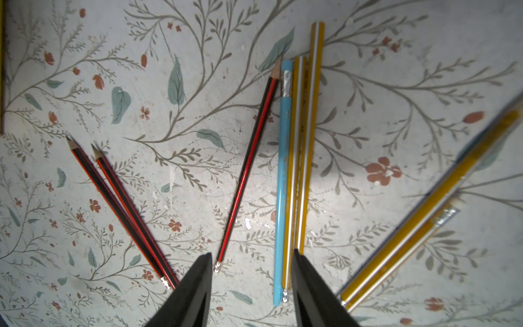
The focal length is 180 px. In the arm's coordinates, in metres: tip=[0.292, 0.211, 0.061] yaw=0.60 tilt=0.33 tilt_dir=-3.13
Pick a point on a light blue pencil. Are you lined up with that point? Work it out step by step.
Light blue pencil: pixel (282, 184)
Where the gripper would land: (274, 208)
Error right in the image: about 0.007 m
Error up in the image: about 0.022 m
Image right, in the arm's axes = (cos(yaw), sin(yaw)) = (cos(0.60), sin(0.60)) = (0.825, 0.565)
Image up, in the arm's axes = (-sin(yaw), cos(yaw)) = (-0.565, 0.825)
Move = error right * image right + error up * image up = 0.007 * (0.825, 0.565) + 0.022 * (-0.565, 0.825) = (-0.007, 0.022) m
New position = tip + move = (0.292, 0.211) + (-0.007, 0.022) = (0.285, 0.233) m
Length of the move = sqrt((-0.007)^2 + 0.022^2) = 0.023 m
Lined up (within 0.02 m)? 0.023 >= 0.02, so no
